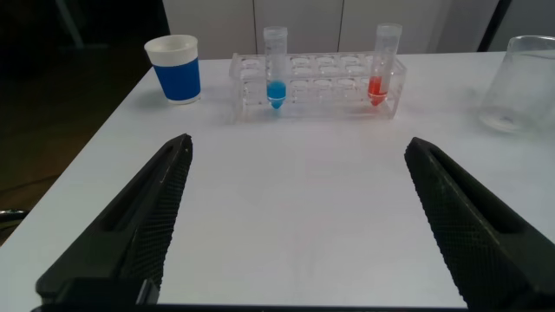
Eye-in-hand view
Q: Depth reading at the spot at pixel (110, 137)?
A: 0.40 m
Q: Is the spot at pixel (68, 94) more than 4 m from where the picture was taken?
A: No
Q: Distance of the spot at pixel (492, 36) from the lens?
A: 1.34 m
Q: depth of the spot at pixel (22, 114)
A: 1.98 m
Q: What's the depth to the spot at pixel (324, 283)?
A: 0.23 m
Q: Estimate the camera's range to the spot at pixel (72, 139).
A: 1.73 m
